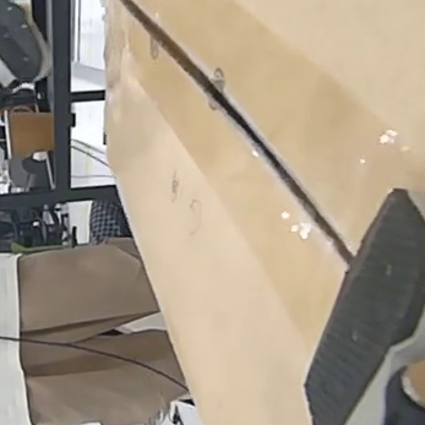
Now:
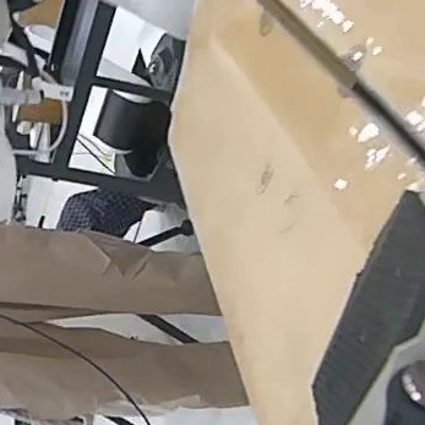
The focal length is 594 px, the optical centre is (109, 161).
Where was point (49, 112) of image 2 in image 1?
[43, 138]
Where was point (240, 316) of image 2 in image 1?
[168, 306]
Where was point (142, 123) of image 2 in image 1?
hidden
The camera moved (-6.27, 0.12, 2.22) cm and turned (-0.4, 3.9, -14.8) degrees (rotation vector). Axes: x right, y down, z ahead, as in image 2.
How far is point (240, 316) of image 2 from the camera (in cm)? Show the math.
Same point in image 1: (168, 306)
Lens distortion: small
With the camera's turn undone = (168, 306) rotated by (0.4, -3.9, 14.8) degrees = (90, 306)
Disparity in x = 90 − 240 = -150 px
Pixels from centre = 90 − 109 = -19 px
Depth = (focal length × move right − pixels from centre × move ahead) / disparity = (594 × (-6.27) − (-19) × 2.22) / (-150) = (-3724.38 − (-42.18)) / (-150) = -3682.2 / (-150) = 24.5 cm
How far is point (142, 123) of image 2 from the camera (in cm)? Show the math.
Same point in image 1: hidden, so can't triangulate
Depth by eye ≈ 157.3 cm
